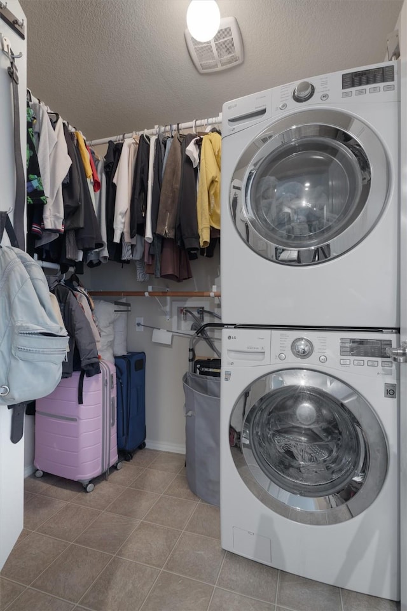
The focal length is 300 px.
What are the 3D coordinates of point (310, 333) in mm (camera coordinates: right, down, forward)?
(386, 100, 1080)

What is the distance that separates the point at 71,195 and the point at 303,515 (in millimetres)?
1776

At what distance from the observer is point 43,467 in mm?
1820

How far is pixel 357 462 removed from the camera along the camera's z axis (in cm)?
102

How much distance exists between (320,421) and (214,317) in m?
1.15

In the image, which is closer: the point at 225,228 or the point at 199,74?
the point at 225,228

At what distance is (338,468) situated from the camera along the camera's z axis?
107cm

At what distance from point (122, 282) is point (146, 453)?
1.31 metres

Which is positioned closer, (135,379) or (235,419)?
(235,419)

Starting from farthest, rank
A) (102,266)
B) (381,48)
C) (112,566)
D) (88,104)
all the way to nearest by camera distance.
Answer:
1. (102,266)
2. (88,104)
3. (381,48)
4. (112,566)

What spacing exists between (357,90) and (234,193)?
53 centimetres

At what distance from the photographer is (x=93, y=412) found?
176cm

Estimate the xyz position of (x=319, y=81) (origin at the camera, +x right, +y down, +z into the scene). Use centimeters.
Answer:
(42, -82, 109)

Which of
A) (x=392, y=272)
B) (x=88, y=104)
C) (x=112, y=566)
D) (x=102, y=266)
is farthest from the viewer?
(x=102, y=266)

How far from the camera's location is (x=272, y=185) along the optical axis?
3.85ft

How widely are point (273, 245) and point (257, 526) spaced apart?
3.51 ft

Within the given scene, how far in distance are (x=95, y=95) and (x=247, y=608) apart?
2651 millimetres

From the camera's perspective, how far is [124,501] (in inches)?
63.7

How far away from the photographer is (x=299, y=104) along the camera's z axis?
1.11 metres

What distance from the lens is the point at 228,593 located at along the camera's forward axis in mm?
1081

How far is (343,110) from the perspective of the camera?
3.41 ft

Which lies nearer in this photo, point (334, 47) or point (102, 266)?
point (334, 47)

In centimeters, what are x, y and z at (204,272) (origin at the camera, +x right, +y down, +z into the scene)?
(1, -24, 219)
